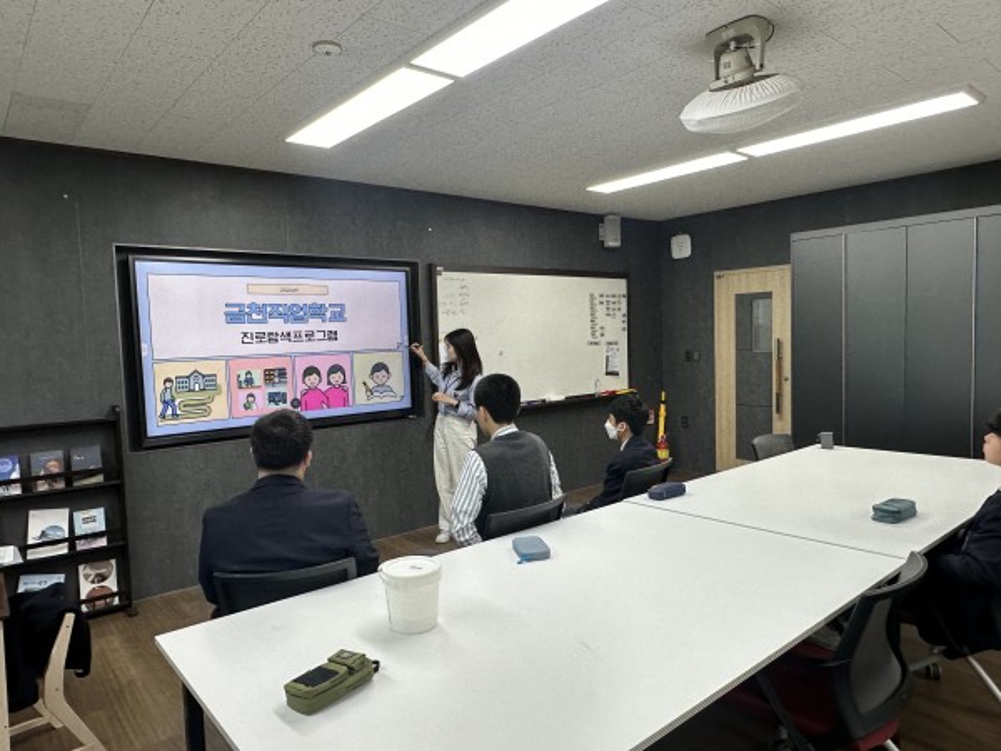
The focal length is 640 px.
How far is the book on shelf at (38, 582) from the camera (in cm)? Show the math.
Opposite edges: (17, 583), (65, 581)
Real span ~ 24.3 cm
Span in pixels = sqrt((65 - 17)**2 + (583 - 581)**2) = 48 px
Depth = focal length * real span / span in pixels = 640 * 24.3 / 48 = 324.0 cm
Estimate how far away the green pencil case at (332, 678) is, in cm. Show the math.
Opposite edges: (288, 707), (369, 657)
Real span ~ 18.4 cm
Span in pixels = sqrt((369 - 288)**2 + (707 - 657)**2) = 95 px
Depth = focal length * real span / span in pixels = 640 * 18.4 / 95 = 124.0 cm
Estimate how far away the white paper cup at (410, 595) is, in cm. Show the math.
Opposite edges: (409, 555), (409, 634)
Real span ~ 18.7 cm
Span in pixels = 634 - 555 = 79 px
Depth = focal length * real span / span in pixels = 640 * 18.7 / 79 = 151.5 cm
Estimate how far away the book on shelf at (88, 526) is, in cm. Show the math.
Opposite edges: (90, 508), (90, 549)
Real span ~ 21.9 cm
Span in pixels = 549 - 508 = 41 px
Depth = focal length * real span / span in pixels = 640 * 21.9 / 41 = 341.9 cm
